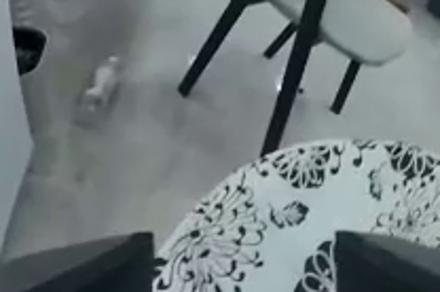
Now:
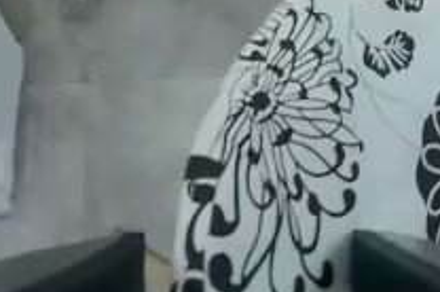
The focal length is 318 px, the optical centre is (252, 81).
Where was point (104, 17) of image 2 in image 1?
[108, 130]
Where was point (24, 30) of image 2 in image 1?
[38, 125]
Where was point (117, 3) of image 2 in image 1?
[121, 119]
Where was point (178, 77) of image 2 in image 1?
[160, 194]
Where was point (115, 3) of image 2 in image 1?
[119, 119]
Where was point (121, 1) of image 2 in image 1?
[125, 118]
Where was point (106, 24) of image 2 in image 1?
[108, 136]
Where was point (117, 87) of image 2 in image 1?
[106, 193]
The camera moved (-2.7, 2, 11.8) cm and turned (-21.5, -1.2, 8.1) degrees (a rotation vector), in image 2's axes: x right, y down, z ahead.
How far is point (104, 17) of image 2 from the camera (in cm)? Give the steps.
In image 1: (108, 130)
Lens distortion: too large to triangulate
Depth by eye ≈ 63.3 cm
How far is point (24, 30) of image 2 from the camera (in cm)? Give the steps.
In image 1: (38, 125)
Lens distortion: too large to triangulate
Depth by eye ≈ 55.0 cm
